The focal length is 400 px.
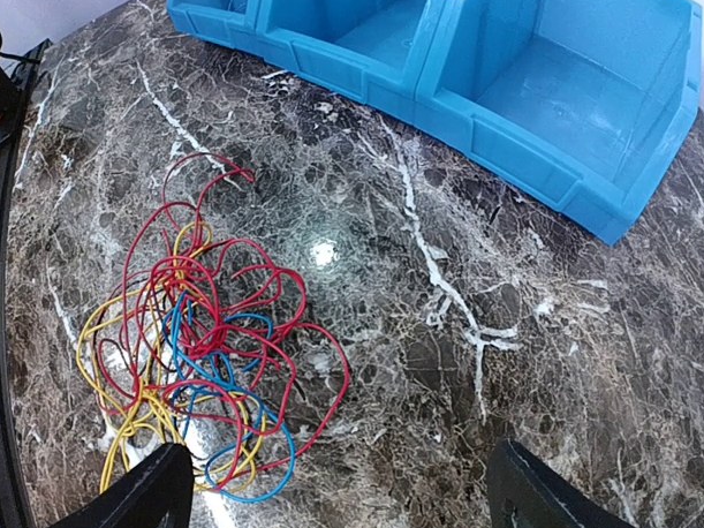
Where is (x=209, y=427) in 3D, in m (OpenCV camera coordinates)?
(-0.082, 0.094, 0.204)

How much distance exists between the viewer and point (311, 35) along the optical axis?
1.022 ft

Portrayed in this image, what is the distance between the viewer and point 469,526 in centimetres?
17.0

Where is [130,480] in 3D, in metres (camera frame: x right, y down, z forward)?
(-0.048, 0.048, 0.069)

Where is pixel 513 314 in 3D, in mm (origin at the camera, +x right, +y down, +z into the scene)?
(95, 29, 219)

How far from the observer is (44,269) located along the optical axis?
0.26 metres

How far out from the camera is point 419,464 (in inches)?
7.40

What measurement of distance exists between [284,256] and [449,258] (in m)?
0.10

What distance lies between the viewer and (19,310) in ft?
0.81

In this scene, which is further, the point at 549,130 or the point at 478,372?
the point at 549,130

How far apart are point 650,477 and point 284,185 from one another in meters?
0.31

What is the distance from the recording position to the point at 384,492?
183 millimetres

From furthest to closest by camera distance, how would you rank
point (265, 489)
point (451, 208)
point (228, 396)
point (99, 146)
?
point (99, 146), point (451, 208), point (228, 396), point (265, 489)

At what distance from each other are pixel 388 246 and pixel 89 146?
1.024ft

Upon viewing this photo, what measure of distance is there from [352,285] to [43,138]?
0.40 meters

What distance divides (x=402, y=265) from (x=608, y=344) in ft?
0.46

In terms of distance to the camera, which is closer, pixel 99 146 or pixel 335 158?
pixel 335 158

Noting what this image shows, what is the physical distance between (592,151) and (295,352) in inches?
10.44

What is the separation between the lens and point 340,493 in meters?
0.18

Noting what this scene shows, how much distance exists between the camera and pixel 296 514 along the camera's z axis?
0.18 m

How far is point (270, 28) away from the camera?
10.77 inches

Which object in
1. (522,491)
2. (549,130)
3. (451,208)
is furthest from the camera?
(549,130)

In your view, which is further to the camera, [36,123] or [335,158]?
[36,123]
